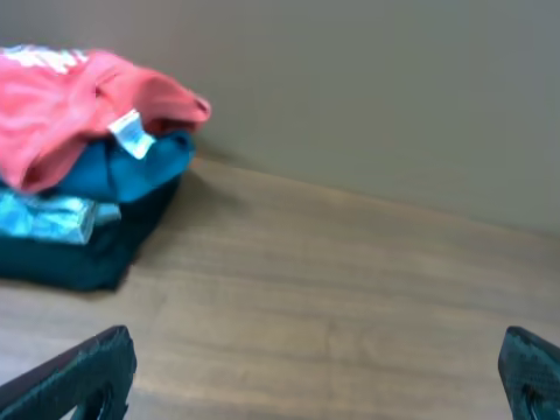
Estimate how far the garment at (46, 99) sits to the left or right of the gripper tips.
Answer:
left 259 mm
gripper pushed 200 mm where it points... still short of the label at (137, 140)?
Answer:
yep
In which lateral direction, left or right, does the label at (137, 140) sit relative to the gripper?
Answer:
left
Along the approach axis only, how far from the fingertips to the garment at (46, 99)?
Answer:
292 mm
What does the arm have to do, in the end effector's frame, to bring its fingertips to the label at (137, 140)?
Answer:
left 181 mm, down 29 mm and forward 293 mm
